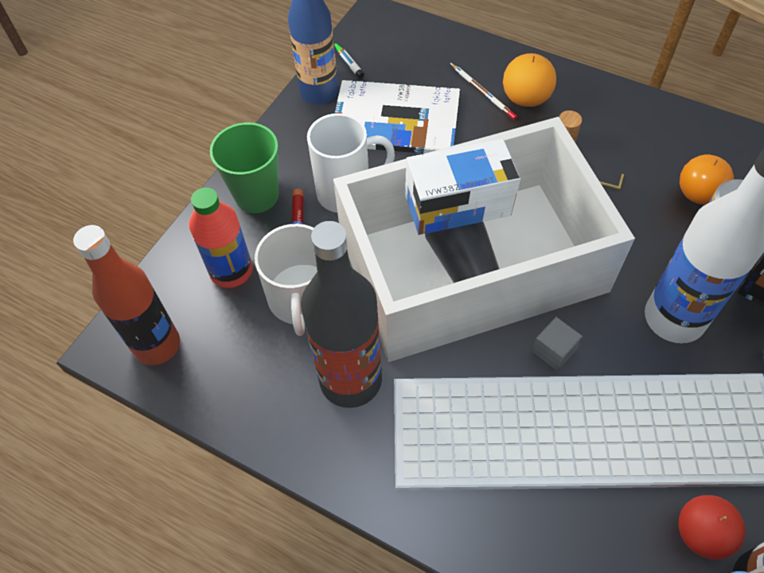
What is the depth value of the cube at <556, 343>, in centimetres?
87.3 cm

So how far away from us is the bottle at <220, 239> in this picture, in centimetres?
88.1 cm

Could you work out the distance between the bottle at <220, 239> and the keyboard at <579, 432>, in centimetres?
47.1 cm

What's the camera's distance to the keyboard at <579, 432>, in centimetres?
83.9 cm

